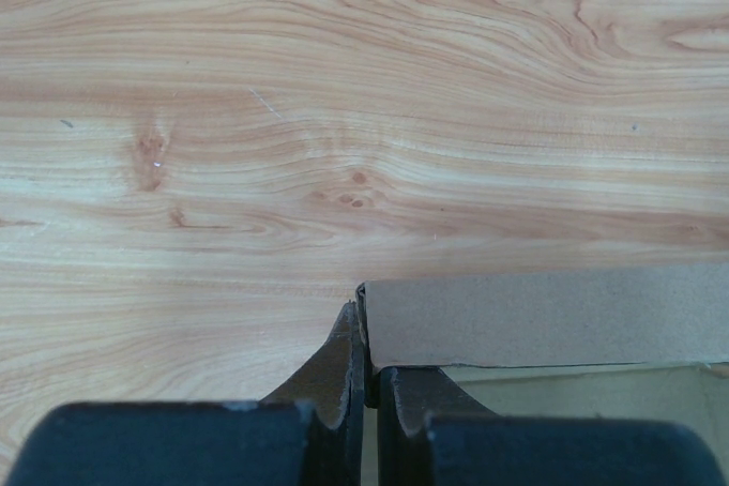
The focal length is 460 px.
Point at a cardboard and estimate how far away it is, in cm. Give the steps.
Pixel: (703, 313)
Endpoints: (592, 271), (596, 363)
Apparent span = sqrt((596 - 592)**2 + (363 - 271)**2) = 92 px
Actual span ~ 2.0 cm
Depth = focal length * actual span / apparent span = 460 * 2.0 / 92 = 10.0 cm
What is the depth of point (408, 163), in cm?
19.9
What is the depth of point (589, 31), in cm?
21.1
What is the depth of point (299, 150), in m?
0.20
